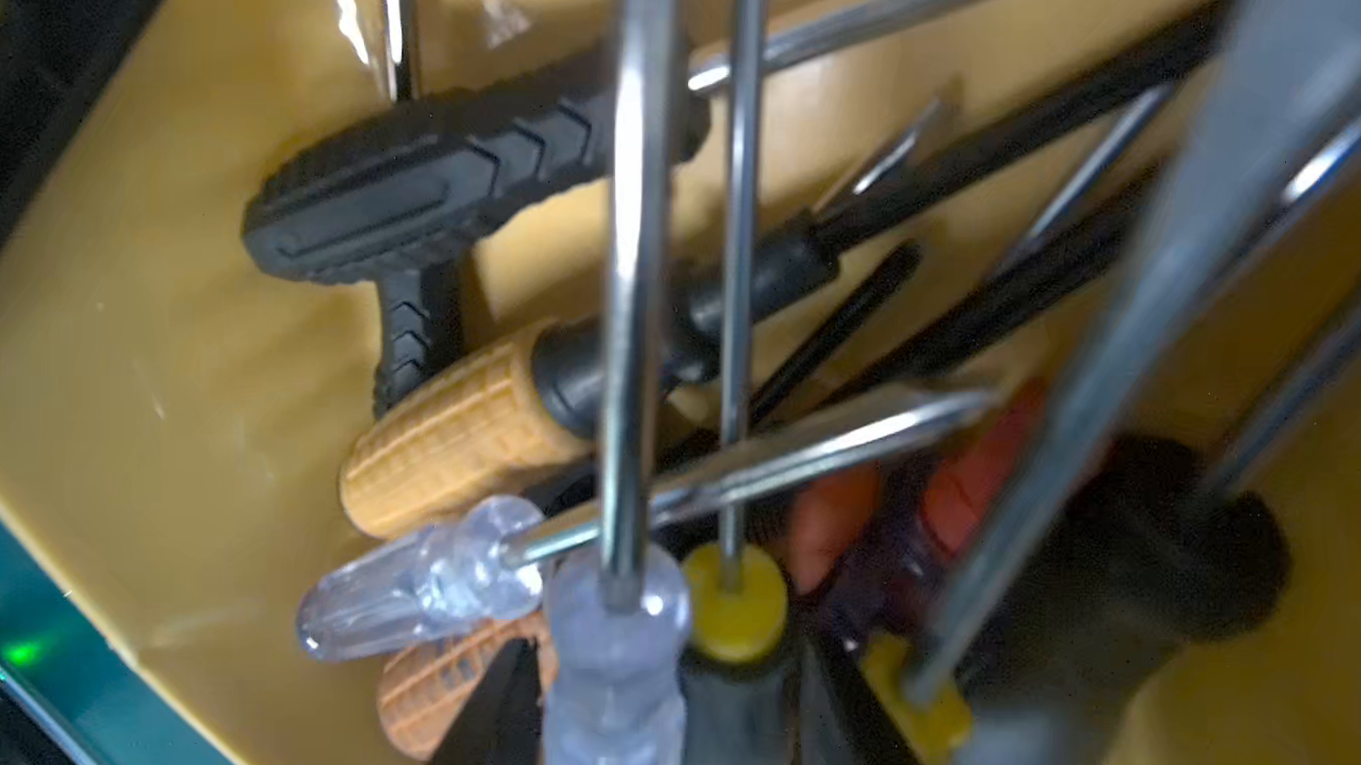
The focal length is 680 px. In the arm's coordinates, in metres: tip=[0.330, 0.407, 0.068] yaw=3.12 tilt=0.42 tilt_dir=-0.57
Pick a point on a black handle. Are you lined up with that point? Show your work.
Black handle: pixel (402, 189)
Where the gripper would land: (654, 708)
Error right in the picture ≈ -0.036 m
Error up in the picture ≈ 0.065 m
Picture right, in the arm's axes = (cos(yaw), sin(yaw)) = (cos(3.12), sin(3.12)) = (-1.000, 0.022)
Picture up, in the arm's axes = (-sin(yaw), cos(yaw)) = (-0.022, -1.000)
Move = error right × picture right + error up × picture up = -0.036 × (-1.000, 0.022) + 0.065 × (-0.022, -1.000) = (0.035, -0.066) m
Target = tip + move = (0.330, 0.407) + (0.035, -0.066) = (0.365, 0.341) m
Length of the move = √(0.035² + (-0.066)²) = 0.075 m
Lined up (within 0.02 m)? 0.075 ≥ 0.02, so no
